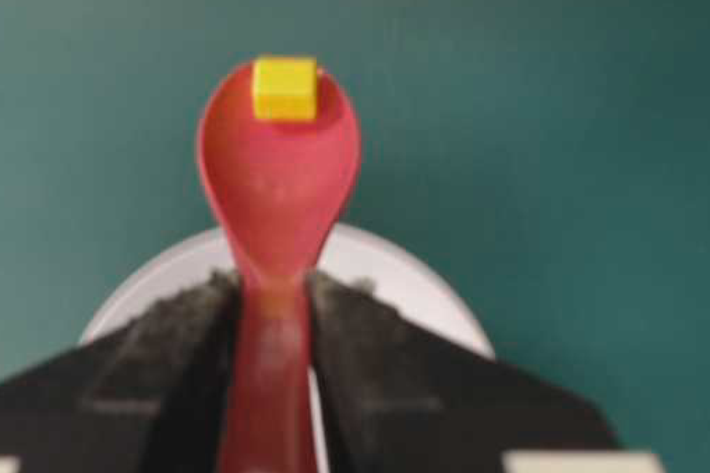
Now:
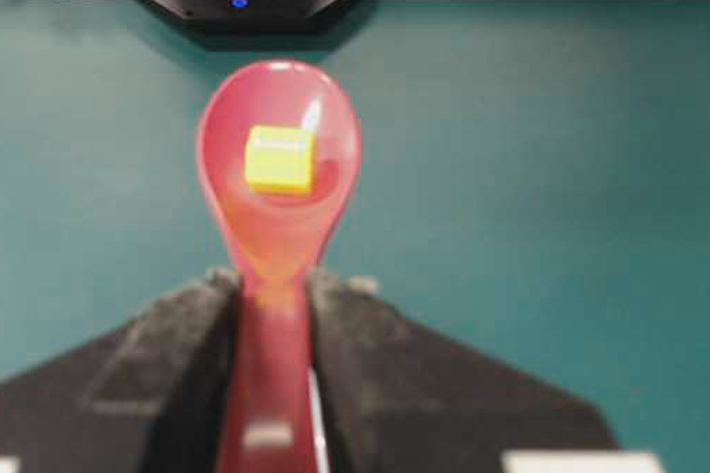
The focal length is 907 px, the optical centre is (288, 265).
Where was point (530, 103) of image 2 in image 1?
out of view
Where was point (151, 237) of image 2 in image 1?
[113, 82]
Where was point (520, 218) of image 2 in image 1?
[568, 5]
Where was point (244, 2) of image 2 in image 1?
out of view
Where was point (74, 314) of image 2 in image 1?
[33, 194]
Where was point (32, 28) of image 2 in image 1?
out of view
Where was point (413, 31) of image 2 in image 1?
out of view
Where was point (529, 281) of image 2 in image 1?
[580, 92]
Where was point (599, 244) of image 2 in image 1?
[667, 32]
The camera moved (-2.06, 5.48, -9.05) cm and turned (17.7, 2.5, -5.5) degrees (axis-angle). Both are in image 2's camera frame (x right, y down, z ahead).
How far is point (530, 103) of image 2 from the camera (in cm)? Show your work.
Same point in image 1: out of view, so can't triangulate
Depth by eye ≈ 61.9 cm
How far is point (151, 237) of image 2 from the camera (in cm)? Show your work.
Same point in image 1: (113, 82)
Lens distortion: small
Corrected for the turn = (113, 82) rotated by (-17.7, -2.5, 5.5) degrees = (79, 347)
Shift in y = 347 − 237 = 110 px
Pixels from centre = 347 − 265 = 82 px
Depth = (focal length × move down − pixels from centre × move ahead) / shift = (907 × 5.48 − 82 × (-9.05)) / 110 = (4970.36 − (-742.1)) / 110 = 5712.46 / 110 = 51.9 cm
